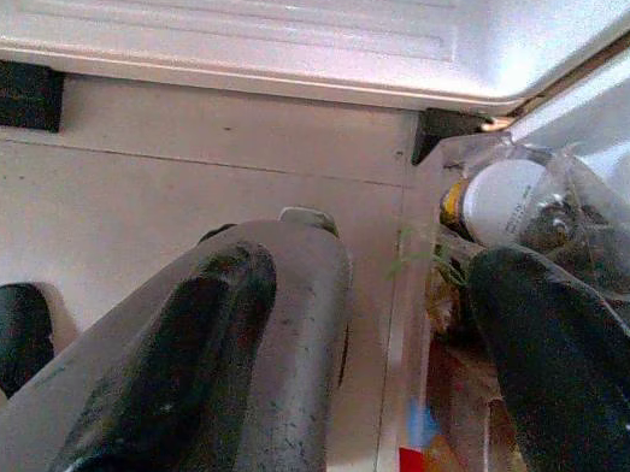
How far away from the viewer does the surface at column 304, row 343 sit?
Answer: Approximately 4.7 inches
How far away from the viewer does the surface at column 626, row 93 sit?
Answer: Approximately 9.9 inches
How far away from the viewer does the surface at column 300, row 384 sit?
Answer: Approximately 4.3 inches
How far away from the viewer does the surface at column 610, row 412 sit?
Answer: Approximately 2.4 inches
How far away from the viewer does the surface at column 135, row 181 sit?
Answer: Approximately 22.4 inches
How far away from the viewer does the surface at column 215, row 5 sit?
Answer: Approximately 18.3 inches
